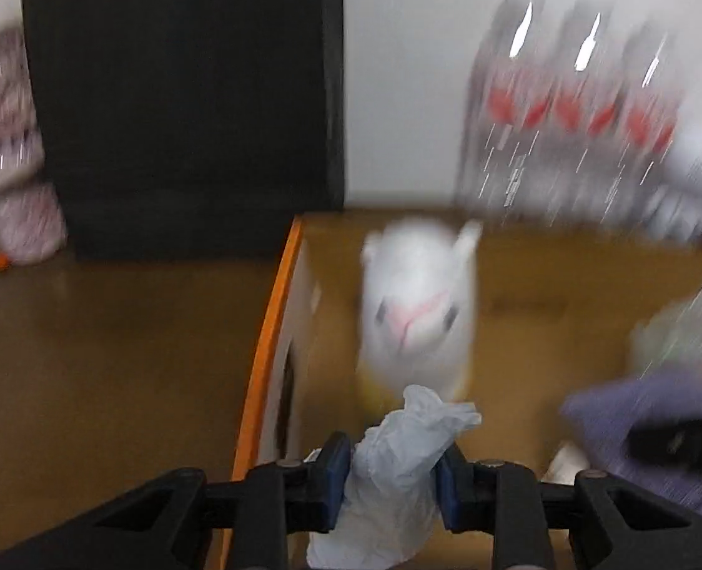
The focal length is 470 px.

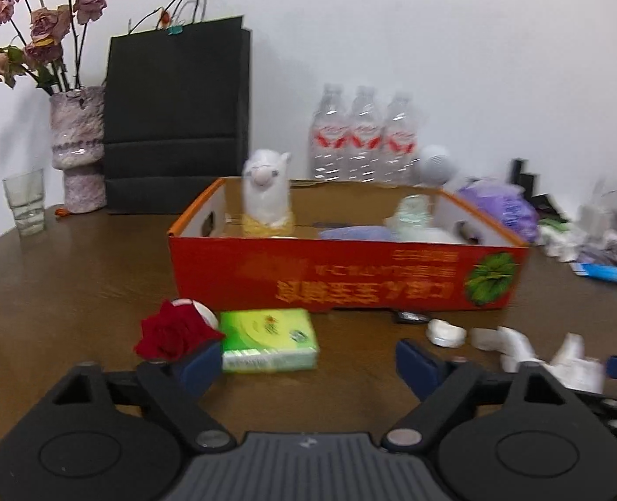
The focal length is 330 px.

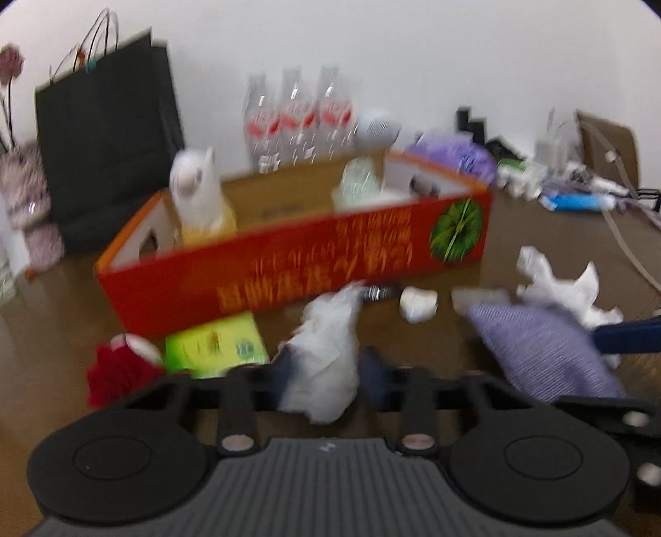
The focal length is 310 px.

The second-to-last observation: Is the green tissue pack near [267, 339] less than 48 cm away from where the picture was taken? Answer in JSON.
{"answer": true}
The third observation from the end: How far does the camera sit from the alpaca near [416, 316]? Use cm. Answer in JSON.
{"answer_cm": 17.5}
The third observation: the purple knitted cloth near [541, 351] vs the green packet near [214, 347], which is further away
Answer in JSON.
{"answer": "green packet"}
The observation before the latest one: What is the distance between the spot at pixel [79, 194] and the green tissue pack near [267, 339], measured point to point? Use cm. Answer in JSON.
{"answer_cm": 51.4}
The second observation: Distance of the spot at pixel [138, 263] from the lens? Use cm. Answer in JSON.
{"answer_cm": 34.1}
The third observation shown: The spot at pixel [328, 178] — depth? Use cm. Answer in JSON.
{"answer_cm": 40.8}
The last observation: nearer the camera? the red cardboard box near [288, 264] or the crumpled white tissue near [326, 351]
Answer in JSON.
{"answer": "crumpled white tissue"}
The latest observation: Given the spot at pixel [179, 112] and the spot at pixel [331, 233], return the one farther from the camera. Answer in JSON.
{"answer": "spot at pixel [179, 112]"}
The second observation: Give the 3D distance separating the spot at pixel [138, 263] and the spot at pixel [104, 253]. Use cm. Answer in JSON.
{"answer_cm": 7.1}
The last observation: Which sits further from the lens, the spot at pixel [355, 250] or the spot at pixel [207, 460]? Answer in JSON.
{"answer": "spot at pixel [355, 250]"}
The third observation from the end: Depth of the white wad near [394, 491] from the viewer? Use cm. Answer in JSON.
{"answer_cm": 11.6}
